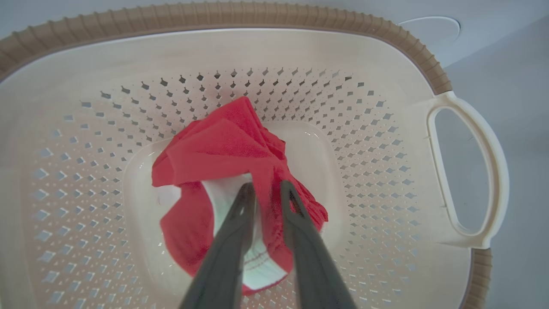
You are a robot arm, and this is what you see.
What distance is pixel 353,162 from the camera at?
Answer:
223 mm
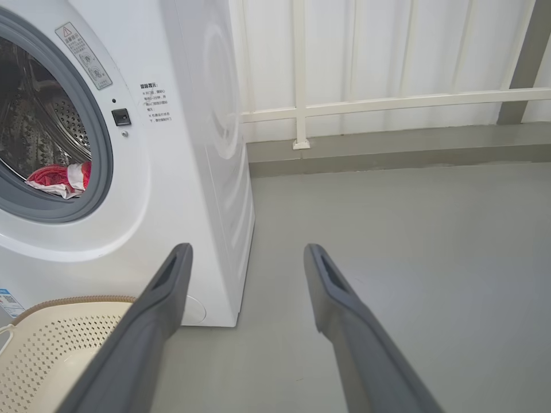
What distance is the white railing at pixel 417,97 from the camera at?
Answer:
1086 mm
